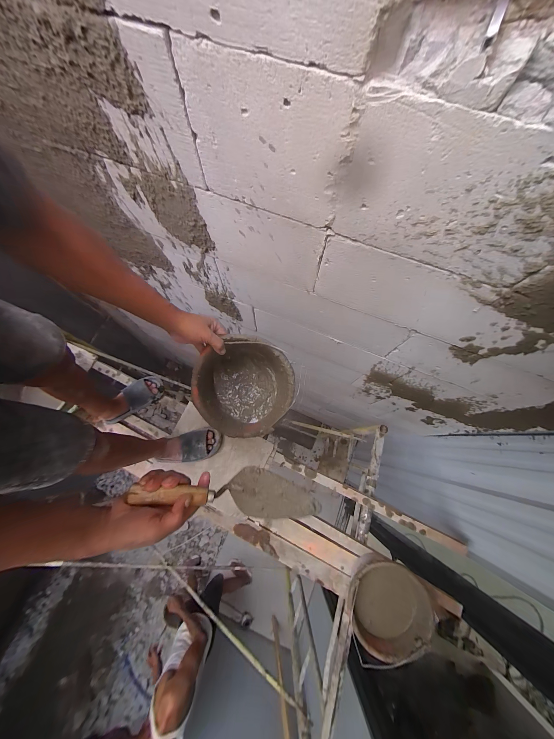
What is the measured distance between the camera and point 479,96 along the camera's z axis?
0.249 meters

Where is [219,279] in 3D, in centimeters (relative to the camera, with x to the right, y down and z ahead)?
(-19.2, -30.0, 79.3)

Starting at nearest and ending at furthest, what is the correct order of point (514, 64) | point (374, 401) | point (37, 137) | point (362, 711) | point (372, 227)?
point (514, 64)
point (372, 227)
point (37, 137)
point (374, 401)
point (362, 711)

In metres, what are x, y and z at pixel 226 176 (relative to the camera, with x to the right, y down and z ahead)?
(-0.094, -0.359, 0.441)

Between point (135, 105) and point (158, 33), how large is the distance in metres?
0.121

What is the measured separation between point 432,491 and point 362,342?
1.077 meters

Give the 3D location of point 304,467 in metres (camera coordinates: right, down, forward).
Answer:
(0.112, 0.408, 0.982)

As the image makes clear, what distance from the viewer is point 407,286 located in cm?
50.5

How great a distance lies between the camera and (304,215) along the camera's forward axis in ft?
1.478

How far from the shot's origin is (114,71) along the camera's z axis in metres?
0.360

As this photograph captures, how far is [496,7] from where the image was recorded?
0.712ft

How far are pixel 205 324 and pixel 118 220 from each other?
1.776 ft

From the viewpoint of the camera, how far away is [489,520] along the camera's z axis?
0.922m

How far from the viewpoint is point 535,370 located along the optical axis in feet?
1.893

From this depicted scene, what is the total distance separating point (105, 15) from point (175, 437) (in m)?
1.011

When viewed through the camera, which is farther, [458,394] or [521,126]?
[458,394]

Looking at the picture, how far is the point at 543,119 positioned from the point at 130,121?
595mm

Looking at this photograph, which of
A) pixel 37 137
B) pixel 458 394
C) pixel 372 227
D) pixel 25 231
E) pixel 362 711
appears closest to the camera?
pixel 25 231

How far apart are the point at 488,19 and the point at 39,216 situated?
0.517m

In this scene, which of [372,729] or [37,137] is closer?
[37,137]

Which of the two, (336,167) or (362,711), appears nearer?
(336,167)

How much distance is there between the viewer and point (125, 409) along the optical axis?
3.322 ft

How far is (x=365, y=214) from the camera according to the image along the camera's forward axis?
403 mm
